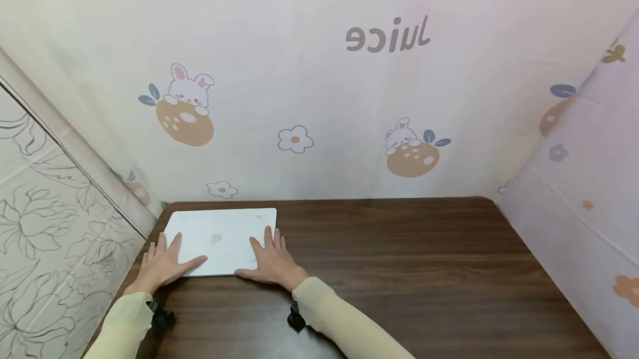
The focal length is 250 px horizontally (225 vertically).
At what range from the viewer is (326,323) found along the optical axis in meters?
0.426

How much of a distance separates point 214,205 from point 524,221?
86.1 cm

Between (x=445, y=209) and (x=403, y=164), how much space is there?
0.709 ft

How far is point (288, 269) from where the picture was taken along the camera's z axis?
0.532 metres

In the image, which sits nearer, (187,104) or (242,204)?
(187,104)

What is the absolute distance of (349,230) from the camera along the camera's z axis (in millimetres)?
691

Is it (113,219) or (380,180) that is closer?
(113,219)

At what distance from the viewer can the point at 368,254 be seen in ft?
2.055

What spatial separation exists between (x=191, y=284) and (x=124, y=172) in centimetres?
33.0

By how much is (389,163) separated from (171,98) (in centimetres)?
54.2

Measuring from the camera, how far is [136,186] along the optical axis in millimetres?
610

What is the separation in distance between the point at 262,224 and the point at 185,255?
0.202 metres

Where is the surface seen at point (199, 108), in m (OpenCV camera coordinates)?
(-0.253, -0.166, 0.514)

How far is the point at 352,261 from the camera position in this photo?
0.614 metres

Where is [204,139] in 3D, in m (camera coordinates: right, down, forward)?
(-0.272, -0.105, 0.578)

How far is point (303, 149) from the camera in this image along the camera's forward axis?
625 mm

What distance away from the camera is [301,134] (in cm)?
59.7

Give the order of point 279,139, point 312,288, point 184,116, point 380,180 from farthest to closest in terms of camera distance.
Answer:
1. point 380,180
2. point 279,139
3. point 184,116
4. point 312,288

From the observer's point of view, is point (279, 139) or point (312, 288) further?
point (279, 139)

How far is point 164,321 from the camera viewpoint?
18.74 inches

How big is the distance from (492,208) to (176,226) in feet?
2.996

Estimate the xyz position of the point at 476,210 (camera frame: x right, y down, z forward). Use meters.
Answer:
(0.458, 0.101, 0.748)

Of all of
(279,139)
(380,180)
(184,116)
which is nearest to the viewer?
(184,116)
